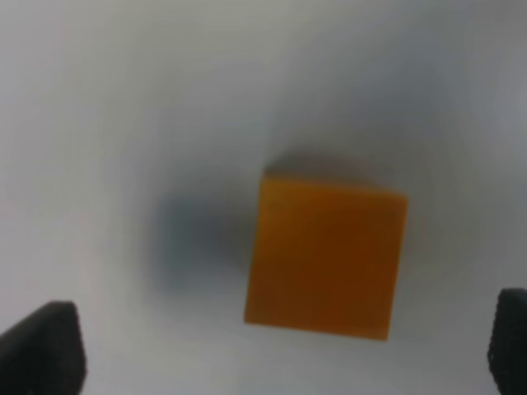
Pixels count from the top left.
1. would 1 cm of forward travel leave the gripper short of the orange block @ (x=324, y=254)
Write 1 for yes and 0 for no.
1
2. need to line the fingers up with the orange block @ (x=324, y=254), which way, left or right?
Right!
